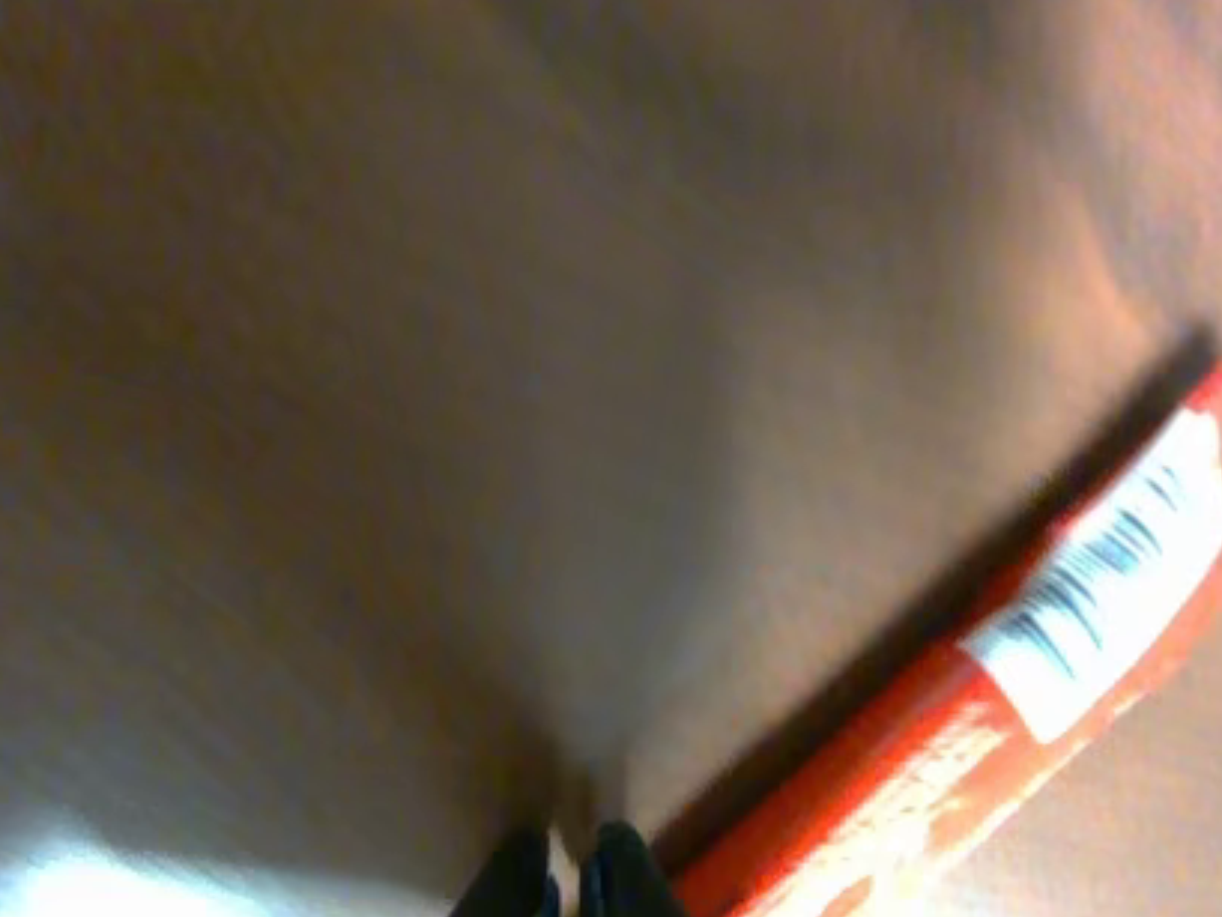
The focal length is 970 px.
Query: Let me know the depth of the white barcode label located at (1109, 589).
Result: The white barcode label located at (1109, 589) sits about 10.3 centimetres away.
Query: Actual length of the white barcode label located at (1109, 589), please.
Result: Roughly 3.5 centimetres.
